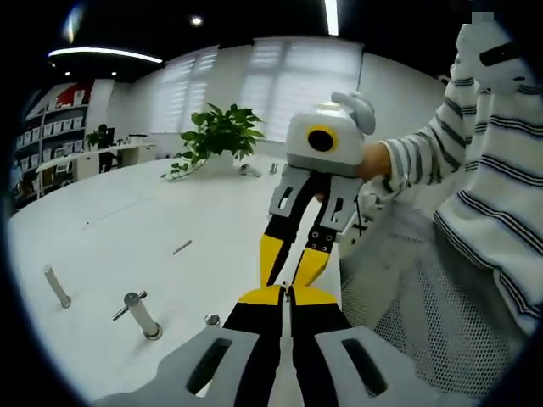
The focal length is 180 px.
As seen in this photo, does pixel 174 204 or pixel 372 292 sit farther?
pixel 174 204

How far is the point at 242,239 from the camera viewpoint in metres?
0.36

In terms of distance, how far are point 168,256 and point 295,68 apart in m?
2.74

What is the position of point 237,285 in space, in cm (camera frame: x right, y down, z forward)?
(-6.9, 11.7, 24.5)

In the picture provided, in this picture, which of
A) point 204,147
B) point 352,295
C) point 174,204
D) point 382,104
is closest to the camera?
point 352,295

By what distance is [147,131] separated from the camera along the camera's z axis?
2.88m

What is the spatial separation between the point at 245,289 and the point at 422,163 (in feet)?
1.15

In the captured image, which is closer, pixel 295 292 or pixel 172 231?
pixel 295 292

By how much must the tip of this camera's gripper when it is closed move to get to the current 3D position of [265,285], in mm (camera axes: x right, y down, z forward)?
(-18, 5, 20)

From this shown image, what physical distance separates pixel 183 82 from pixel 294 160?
3.77 metres

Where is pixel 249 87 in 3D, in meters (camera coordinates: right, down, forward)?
(-0.525, -1.797, 2.237)

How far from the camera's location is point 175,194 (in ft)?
1.69

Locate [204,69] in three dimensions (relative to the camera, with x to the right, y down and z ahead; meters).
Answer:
(-1.429, -2.456, 2.277)

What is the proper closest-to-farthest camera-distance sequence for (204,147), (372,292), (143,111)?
(372,292) → (204,147) → (143,111)

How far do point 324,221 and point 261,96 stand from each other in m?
2.67

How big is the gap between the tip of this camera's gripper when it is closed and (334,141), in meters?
0.12

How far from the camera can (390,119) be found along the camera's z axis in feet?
6.09

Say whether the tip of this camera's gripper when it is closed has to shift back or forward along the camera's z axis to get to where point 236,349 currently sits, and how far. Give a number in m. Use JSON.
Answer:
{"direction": "back", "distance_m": 0.070}

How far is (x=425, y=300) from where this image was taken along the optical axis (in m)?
0.15

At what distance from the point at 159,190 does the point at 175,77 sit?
365.1cm

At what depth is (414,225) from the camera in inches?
9.14

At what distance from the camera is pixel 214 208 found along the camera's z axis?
0.48 meters

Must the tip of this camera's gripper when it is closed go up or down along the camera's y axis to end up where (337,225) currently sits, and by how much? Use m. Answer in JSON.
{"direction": "up", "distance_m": 0.042}

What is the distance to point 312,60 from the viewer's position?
1.91 metres

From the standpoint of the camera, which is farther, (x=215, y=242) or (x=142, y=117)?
(x=142, y=117)

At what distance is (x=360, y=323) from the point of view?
0.20m

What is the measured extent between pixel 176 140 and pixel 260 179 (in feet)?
9.57
